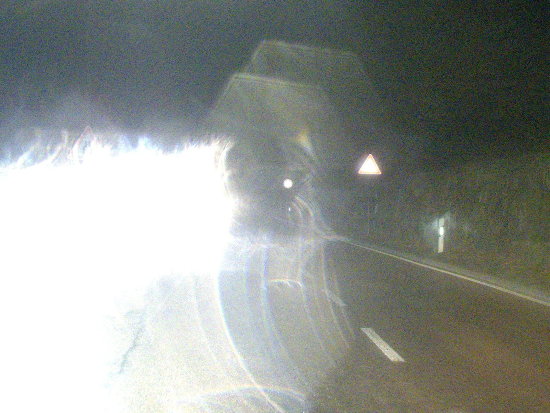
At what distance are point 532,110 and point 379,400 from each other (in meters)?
30.4

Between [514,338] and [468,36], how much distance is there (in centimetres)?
3453

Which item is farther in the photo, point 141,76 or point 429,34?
point 429,34

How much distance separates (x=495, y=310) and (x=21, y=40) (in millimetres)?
12745

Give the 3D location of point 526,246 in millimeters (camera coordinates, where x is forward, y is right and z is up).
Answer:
(23932, 5126, -806)

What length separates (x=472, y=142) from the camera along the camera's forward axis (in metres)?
46.3

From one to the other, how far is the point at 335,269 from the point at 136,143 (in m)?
19.4

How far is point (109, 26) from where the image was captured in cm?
2510

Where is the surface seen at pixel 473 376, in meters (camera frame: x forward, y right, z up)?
(10.35, 1.74, -1.49)

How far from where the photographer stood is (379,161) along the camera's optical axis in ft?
143

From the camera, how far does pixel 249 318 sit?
15.6m

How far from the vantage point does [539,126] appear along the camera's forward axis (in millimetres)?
39736

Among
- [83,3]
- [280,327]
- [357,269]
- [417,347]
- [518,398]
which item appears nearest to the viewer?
[518,398]

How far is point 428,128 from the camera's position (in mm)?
51911

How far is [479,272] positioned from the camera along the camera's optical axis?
24044 mm

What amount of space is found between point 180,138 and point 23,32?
394 cm

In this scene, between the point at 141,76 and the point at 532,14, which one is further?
the point at 532,14

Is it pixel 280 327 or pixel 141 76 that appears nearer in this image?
pixel 280 327

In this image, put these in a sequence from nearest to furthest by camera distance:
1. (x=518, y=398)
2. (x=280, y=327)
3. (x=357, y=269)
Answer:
1. (x=518, y=398)
2. (x=280, y=327)
3. (x=357, y=269)

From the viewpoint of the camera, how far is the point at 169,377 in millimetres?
10167

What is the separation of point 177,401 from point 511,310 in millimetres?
8470

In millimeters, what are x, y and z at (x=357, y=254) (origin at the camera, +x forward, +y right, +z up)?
(43744, 3066, -1775)

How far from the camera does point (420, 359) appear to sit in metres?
11.4
